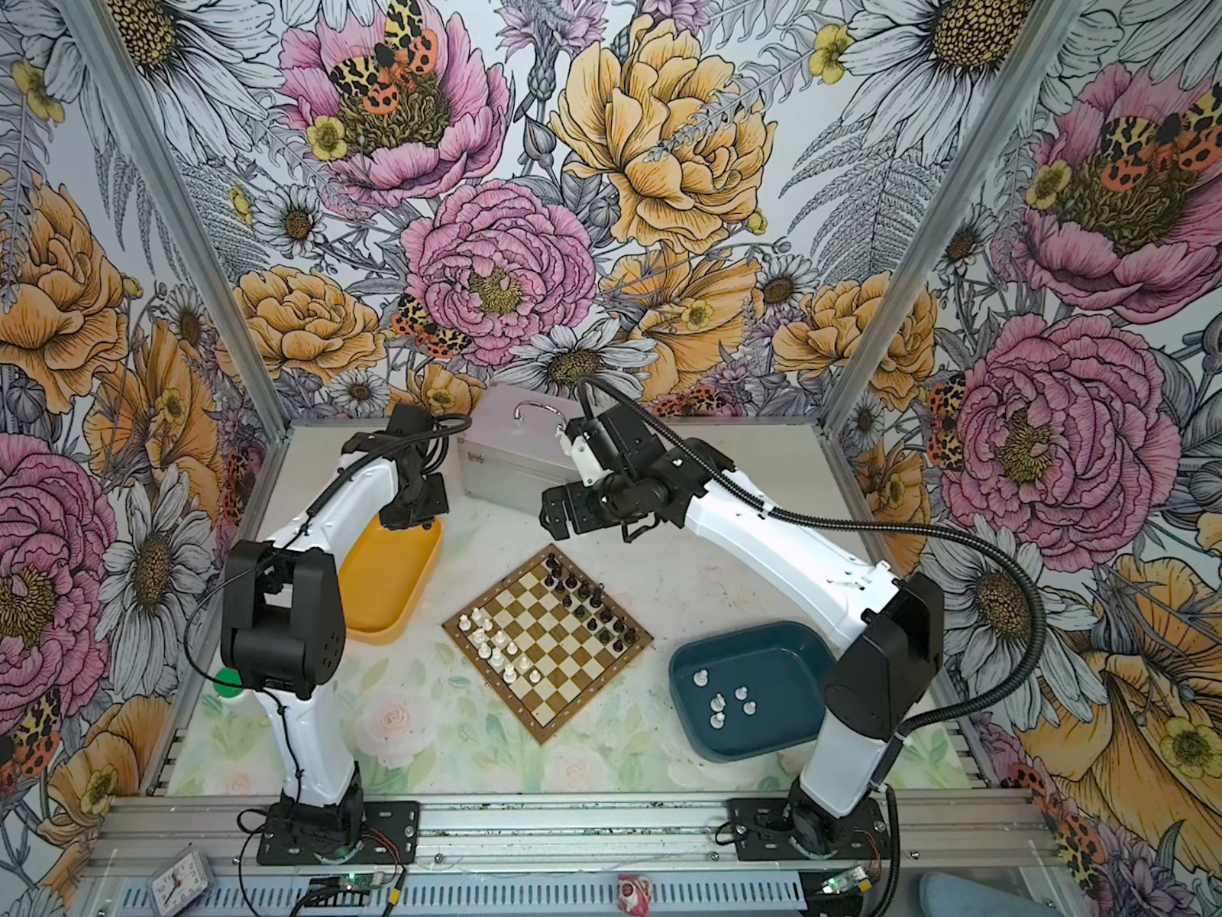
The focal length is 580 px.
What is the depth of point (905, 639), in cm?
45.1
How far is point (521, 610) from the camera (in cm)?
94.9
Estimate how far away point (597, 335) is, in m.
1.123
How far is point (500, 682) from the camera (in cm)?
86.6
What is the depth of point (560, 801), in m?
0.782
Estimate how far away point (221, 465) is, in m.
1.066
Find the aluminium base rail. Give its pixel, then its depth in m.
(659, 830), 0.769 m
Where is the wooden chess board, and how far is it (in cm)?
(537, 640), 91.3 cm
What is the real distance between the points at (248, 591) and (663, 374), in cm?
91.5
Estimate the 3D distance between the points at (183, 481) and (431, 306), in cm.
51.7
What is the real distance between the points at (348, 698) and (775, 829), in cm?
61.1
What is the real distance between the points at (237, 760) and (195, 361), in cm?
63.9
